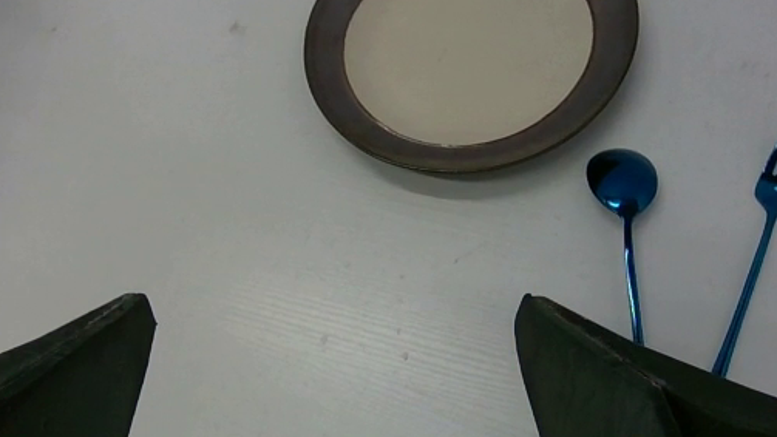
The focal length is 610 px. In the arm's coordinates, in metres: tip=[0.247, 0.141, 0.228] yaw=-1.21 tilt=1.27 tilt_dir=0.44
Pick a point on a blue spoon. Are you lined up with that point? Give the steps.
Blue spoon: pixel (624, 184)
Spot straight below the gripper: (435, 407)
Gap right in the image ≈ 0.124 m
Gap up in the image ≈ 0.124 m
Image right, in the arm's axes = (cos(yaw), sin(yaw)) = (cos(-1.21), sin(-1.21)) = (0.353, -0.936)
Image up, in the arm's axes = (-sin(yaw), cos(yaw)) = (0.936, 0.353)
Move = gap right × image right + gap up × image up = 0.124 × (0.353, -0.936) + 0.124 × (0.936, 0.353) = (0.160, -0.072) m
New position = tip + move = (0.247, 0.141) + (0.160, -0.072) = (0.407, 0.069) m
Distance to move = √(0.160² + (-0.072)²) = 0.175 m
Lined up (within 0.02 m)? 0.175 ≥ 0.02, so no
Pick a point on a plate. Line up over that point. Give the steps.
Plate: pixel (473, 37)
Spot straight below the gripper: (435, 407)
Gap right in the image ≈ 0.045 m
Gap up in the image ≈ 0.256 m
Image right, in the arm's axes = (cos(yaw), sin(yaw)) = (cos(-1.21), sin(-1.21)) = (0.353, -0.936)
Image up, in the arm's axes = (-sin(yaw), cos(yaw)) = (0.936, 0.353)
Move = gap right × image right + gap up × image up = 0.045 × (0.353, -0.936) + 0.256 × (0.936, 0.353) = (0.256, 0.048) m
New position = tip + move = (0.247, 0.141) + (0.256, 0.048) = (0.503, 0.189) m
Distance to move = √(0.256² + 0.048²) = 0.260 m
Lined up before the move (within 0.02 m)? 0.260 ≥ 0.02, so no
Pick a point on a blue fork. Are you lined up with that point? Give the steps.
Blue fork: pixel (776, 184)
Spot straight below the gripper: (435, 407)
Gap right in the image ≈ 0.204 m
Gap up in the image ≈ 0.116 m
Image right, in the arm's axes = (cos(yaw), sin(yaw)) = (cos(-1.21), sin(-1.21)) = (0.353, -0.936)
Image up, in the arm's axes = (-sin(yaw), cos(yaw)) = (0.936, 0.353)
Move = gap right × image right + gap up × image up = 0.204 × (0.353, -0.936) + 0.116 × (0.936, 0.353) = (0.181, -0.150) m
New position = tip + move = (0.247, 0.141) + (0.181, -0.150) = (0.428, -0.009) m
Distance to move = √(0.181² + (-0.150)²) = 0.235 m
Lined up (within 0.02 m)? 0.235 ≥ 0.02, so no
